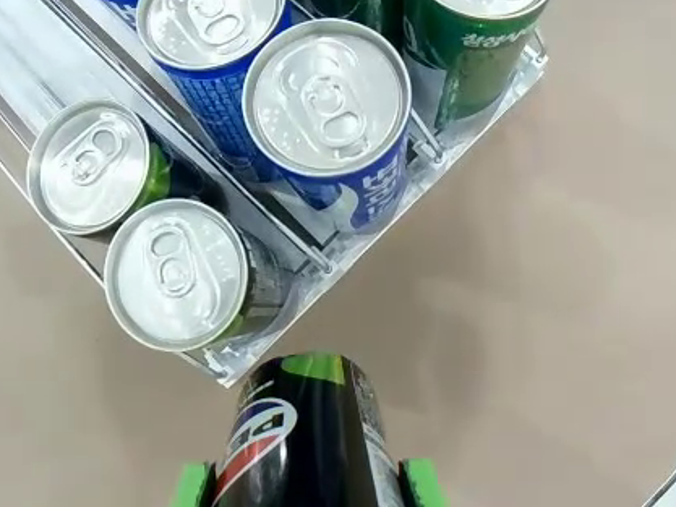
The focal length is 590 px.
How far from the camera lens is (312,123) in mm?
174

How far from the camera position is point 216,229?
193 mm

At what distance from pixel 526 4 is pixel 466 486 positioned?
24.4 centimetres

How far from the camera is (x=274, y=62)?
175mm

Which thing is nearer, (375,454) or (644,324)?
(375,454)

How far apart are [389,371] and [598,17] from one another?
249 mm

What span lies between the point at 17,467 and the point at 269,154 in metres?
0.292

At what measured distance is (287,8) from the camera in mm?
185

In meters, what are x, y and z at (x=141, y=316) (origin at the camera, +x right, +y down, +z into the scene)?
(-0.068, 0.021, 0.194)

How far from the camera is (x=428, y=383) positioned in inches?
12.03

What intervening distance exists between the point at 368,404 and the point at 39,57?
32.1cm

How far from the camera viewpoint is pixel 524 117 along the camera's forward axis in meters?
0.314

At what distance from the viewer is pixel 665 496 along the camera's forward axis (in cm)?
40.8

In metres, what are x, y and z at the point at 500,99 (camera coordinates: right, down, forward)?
(0.083, -0.079, 0.284)

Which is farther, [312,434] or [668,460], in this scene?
[668,460]

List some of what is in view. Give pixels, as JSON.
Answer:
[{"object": "dispenser", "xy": [278, 264]}]

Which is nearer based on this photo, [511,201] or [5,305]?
[511,201]

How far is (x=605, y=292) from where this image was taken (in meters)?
0.301
